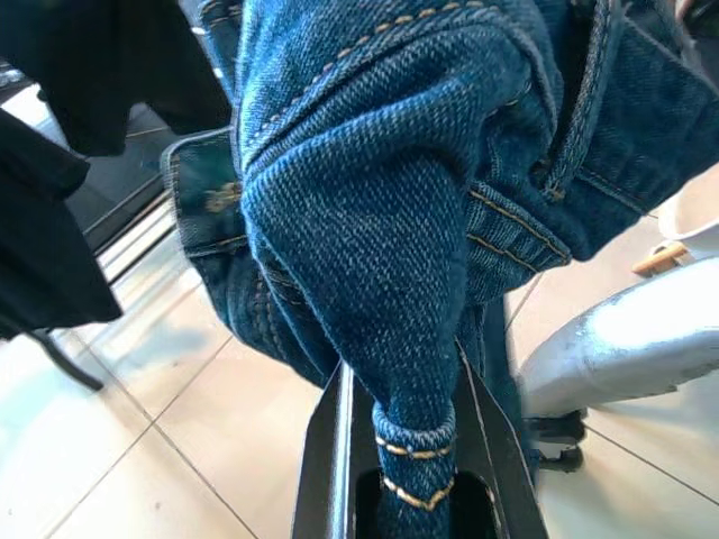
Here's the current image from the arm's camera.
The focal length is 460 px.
[request] how far is the spot at [139, 382] from the spot at [309, 18] in real life
Use centimetres.
[reply] Approximately 115.9 cm.
[request] Which one is less deep in the scene, the spot at [412, 437] or the spot at [43, 517]?
[reply] Pretty sure it's the spot at [412, 437].
[request] What's the distance from my viewpoint to the spot at [511, 48]? Use centimetres.
[reply] Around 7.1 cm.
[request] Let me know the depth of the spot at [139, 382]. Use centimetres.
[reply] Roughly 106.6 cm.
[request] Need depth of the spot at [535, 231] from the camera. Use centimetres.
[reply] About 11.1 cm.
[request] Depth of the spot at [309, 18] from the viewer? Use centimetres.
[reply] Maybe 7.3 cm.
[request] Find the distance between the spot at [412, 437] and the spot at [535, 231]. Use centimetres.
[reply] Roughly 6.7 cm.
